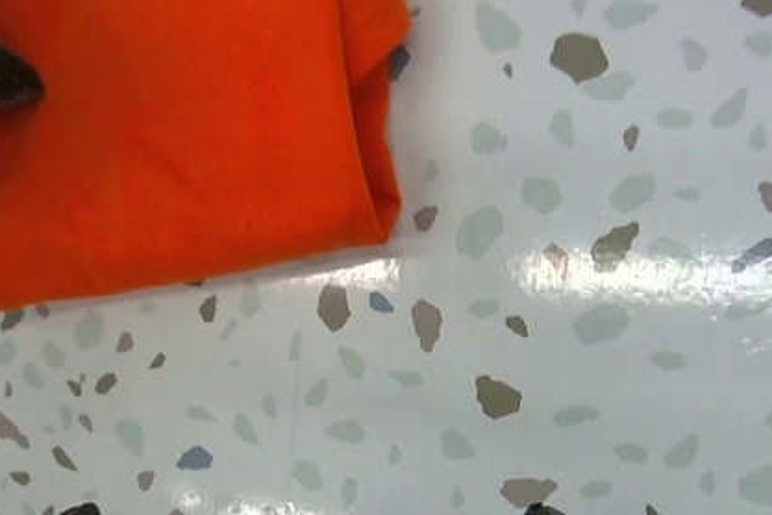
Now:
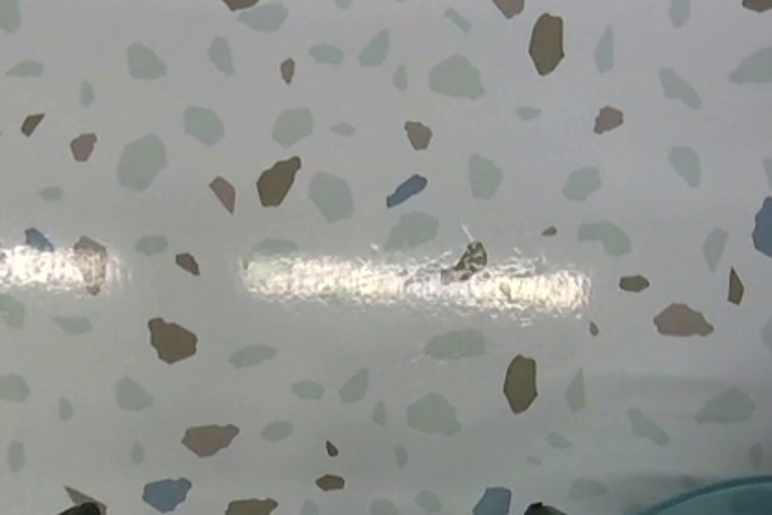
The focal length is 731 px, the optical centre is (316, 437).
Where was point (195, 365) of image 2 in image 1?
[518, 422]
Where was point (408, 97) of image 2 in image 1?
[765, 156]
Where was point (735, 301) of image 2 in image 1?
out of view
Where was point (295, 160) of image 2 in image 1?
[633, 225]
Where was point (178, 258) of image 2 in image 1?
[508, 320]
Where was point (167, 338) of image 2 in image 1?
[493, 394]
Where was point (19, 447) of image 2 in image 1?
[352, 483]
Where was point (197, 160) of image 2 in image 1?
[532, 228]
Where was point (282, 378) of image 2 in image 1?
[604, 439]
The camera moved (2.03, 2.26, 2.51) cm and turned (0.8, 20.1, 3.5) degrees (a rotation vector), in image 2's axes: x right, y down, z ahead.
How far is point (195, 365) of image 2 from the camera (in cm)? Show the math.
Same point in image 1: (518, 422)
Lens distortion: small
With the camera's turn undone = (518, 422) rotated by (-0.8, -20.1, -3.5) degrees = (256, 428)
Parallax in y = 428 - 365 = 63 px
Pixels from centre = 428 - 437 = -9 px
Depth = (focal length × move down - pixels from centre × move ahead) / parallax = (731 × 2.26 - (-9) × 2.51) / 63 = (1652.06 - (-22.59)) / 63 = 1674.65 / 63 = 26.6 cm
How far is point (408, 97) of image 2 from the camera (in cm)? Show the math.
Same point in image 1: (765, 156)
Lens distortion: small
With the camera's turn undone = (765, 156) rotated by (-0.8, -20.1, -3.5) degrees = (449, 186)
Parallax in y = 186 - 97 = 89 px
Pixels from centre = 186 - 437 = -251 px
Depth = (focal length × move down - pixels from centre × move ahead) / parallax = (731 × 2.26 - (-251) × 2.51) / 89 = (1652.06 - (-630.01)) / 89 = 2282.07 / 89 = 25.6 cm
